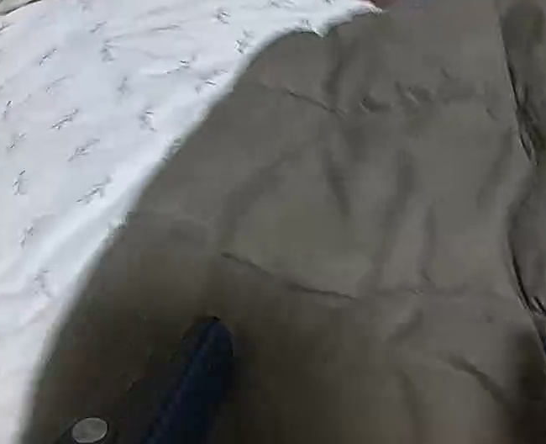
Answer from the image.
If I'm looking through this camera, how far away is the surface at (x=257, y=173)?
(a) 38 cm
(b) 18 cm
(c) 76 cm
b
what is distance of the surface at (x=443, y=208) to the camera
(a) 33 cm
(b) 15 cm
b
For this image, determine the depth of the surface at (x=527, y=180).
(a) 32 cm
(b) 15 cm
b
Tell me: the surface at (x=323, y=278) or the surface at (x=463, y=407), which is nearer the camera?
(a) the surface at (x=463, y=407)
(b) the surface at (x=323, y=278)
a
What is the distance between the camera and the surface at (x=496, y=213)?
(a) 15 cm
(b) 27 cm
a
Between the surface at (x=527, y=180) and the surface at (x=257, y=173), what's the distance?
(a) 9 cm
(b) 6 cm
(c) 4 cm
a
